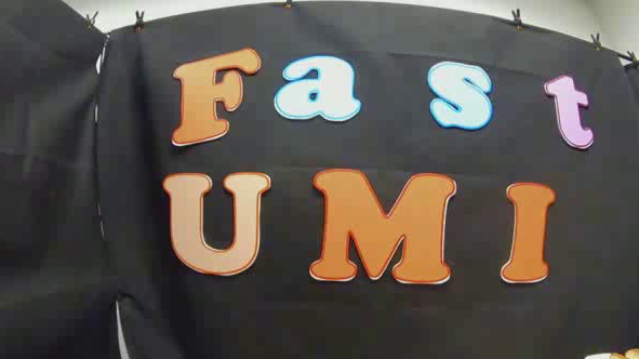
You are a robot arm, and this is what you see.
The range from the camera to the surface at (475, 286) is 78.2 centimetres.
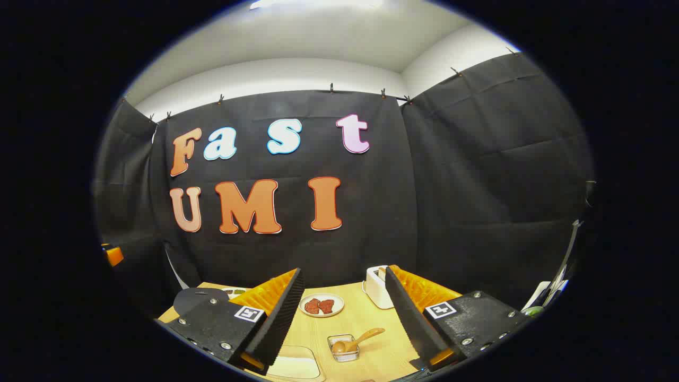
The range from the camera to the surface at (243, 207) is 76.0 centimetres.
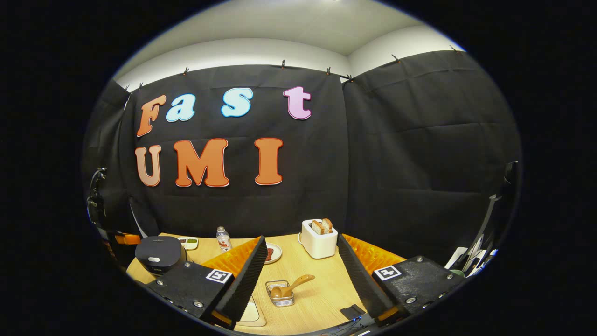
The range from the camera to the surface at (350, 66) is 141.8 centimetres.
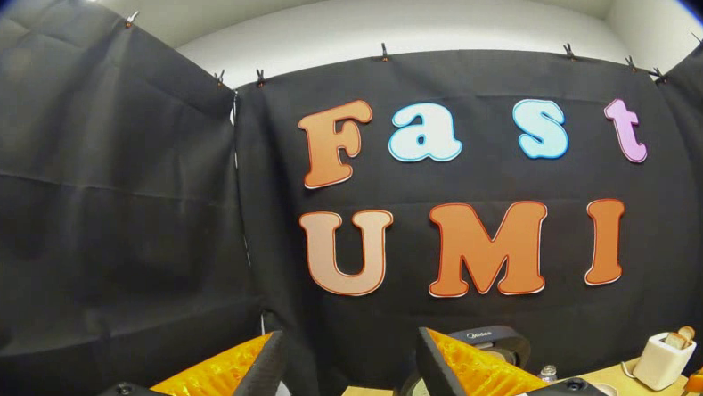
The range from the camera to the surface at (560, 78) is 75.6 centimetres.
